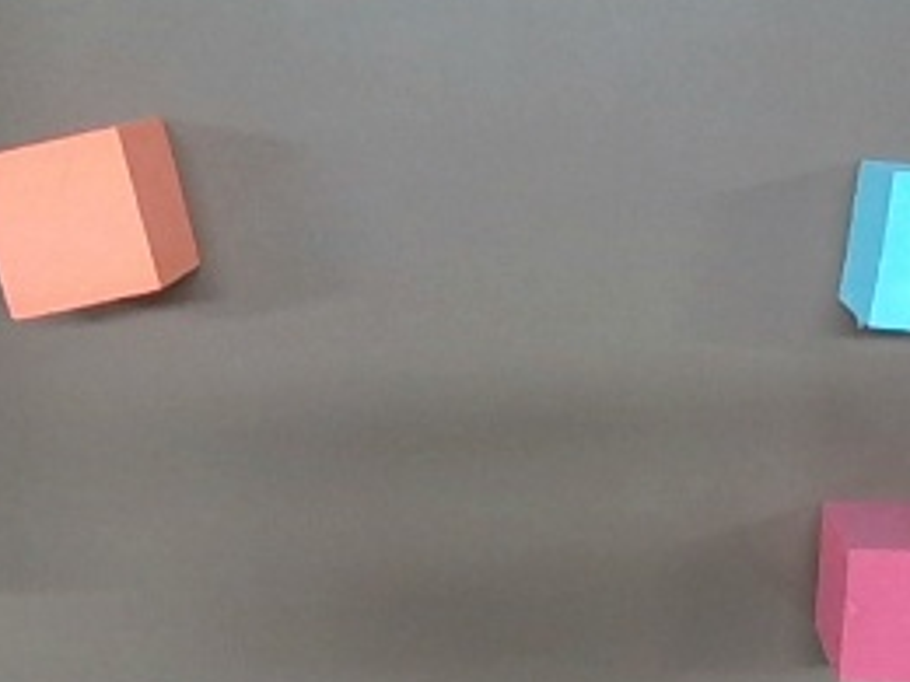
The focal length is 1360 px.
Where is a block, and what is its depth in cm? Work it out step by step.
Location: (89, 229)
Edge pixels: (66, 139), (104, 302)
Apparent size = √((104 − 66)² + (302 − 139)²) = 167 px
Physical size ≈ 6.1 cm
Depth = focal length × physical size ÷ apparent size = 1360 × 6.1 ÷ 167 = 49.7 cm
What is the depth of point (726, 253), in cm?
56.1
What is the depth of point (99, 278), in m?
0.508
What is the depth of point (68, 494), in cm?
59.2
